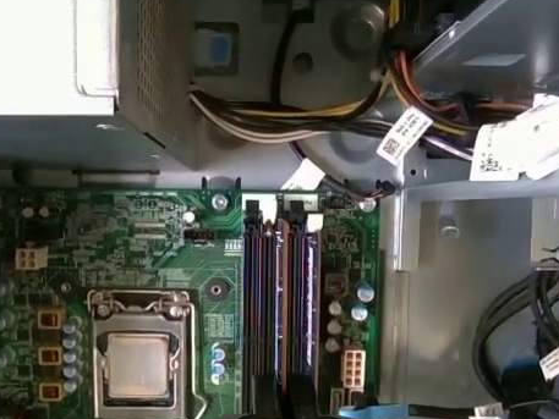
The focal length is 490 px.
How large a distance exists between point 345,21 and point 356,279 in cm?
12.9

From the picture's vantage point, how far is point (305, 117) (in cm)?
24.2

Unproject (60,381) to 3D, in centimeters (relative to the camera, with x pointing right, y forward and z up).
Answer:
(-10.8, 22.6, -8.5)

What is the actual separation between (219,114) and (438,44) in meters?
0.097

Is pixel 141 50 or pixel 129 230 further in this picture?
pixel 129 230

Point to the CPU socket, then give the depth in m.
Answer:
[142, 367], 0.229 m

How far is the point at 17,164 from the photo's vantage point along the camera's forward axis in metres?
0.208

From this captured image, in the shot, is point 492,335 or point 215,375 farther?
point 492,335

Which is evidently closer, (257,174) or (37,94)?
(37,94)

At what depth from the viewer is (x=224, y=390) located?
23.7cm

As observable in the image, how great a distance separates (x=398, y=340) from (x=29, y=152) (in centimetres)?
20.0

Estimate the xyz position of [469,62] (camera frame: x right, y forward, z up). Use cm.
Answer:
(7.1, 19.0, 5.5)

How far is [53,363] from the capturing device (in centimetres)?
22.3

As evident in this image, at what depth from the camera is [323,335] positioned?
0.768 ft

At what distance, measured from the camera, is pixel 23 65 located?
0.301 ft

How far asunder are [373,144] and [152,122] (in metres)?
0.151

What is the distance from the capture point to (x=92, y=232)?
23.2 centimetres

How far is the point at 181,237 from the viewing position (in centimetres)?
23.5
